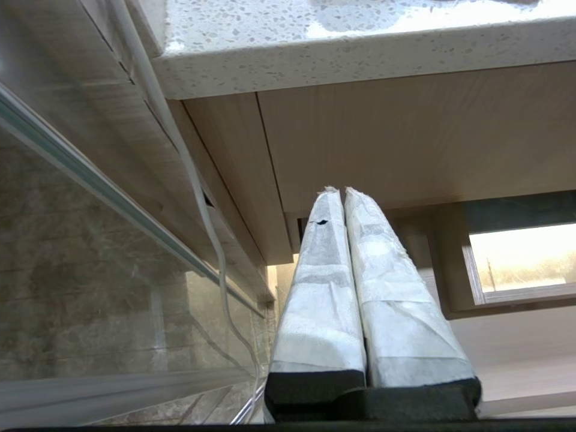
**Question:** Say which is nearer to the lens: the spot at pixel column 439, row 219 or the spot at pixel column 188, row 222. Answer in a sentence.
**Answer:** For the spot at pixel column 439, row 219 versus the spot at pixel column 188, row 222, closer to the camera is the spot at pixel column 188, row 222.

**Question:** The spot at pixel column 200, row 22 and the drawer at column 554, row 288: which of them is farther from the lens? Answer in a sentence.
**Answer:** Comparing the spot at pixel column 200, row 22 with the drawer at column 554, row 288, the object at greater depth is the drawer at column 554, row 288.

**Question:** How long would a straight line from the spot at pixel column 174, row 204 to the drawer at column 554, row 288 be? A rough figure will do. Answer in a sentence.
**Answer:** The distance from the spot at pixel column 174, row 204 to the drawer at column 554, row 288 is 58 cm.

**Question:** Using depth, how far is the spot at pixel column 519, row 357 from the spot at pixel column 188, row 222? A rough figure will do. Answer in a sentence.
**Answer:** The vector from the spot at pixel column 519, row 357 to the spot at pixel column 188, row 222 has a length of 63 cm.

